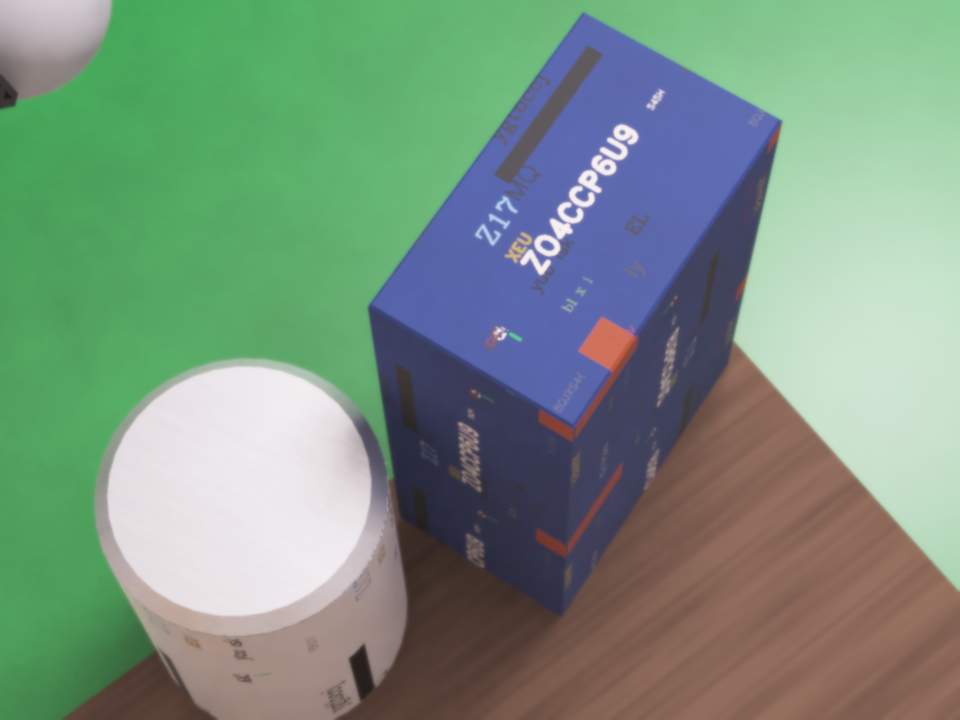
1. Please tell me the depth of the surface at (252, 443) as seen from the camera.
Depth: 55.9 cm.
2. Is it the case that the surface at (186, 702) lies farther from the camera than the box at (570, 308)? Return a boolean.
true
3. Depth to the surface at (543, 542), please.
I'd estimate 60.1 cm.
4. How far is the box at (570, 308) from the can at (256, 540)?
Straight line: 9.9 cm.
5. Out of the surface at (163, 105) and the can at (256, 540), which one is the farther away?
My answer is the surface at (163, 105).
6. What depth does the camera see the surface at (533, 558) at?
61.9 cm or so.
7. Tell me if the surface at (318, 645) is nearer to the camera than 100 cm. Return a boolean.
true
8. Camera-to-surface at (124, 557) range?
I'd say 54.8 cm.
